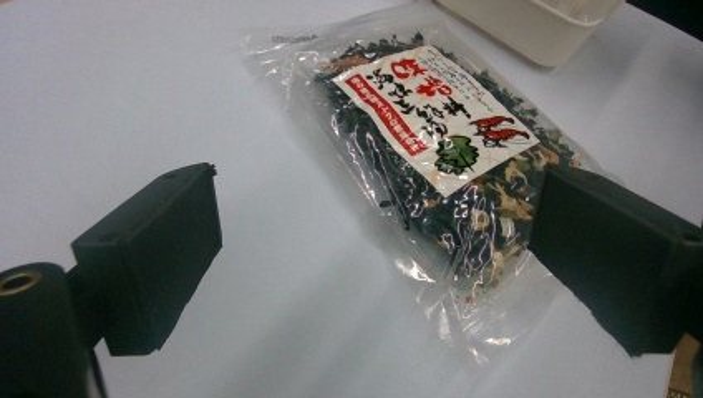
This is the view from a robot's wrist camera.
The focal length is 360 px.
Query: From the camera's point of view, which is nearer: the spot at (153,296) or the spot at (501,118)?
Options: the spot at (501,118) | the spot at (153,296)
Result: the spot at (153,296)
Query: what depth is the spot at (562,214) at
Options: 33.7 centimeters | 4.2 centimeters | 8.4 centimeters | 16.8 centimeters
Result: 8.4 centimeters
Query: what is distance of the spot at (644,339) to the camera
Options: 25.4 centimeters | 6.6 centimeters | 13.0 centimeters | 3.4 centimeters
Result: 6.6 centimeters
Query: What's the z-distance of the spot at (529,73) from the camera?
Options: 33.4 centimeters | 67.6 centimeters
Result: 33.4 centimeters
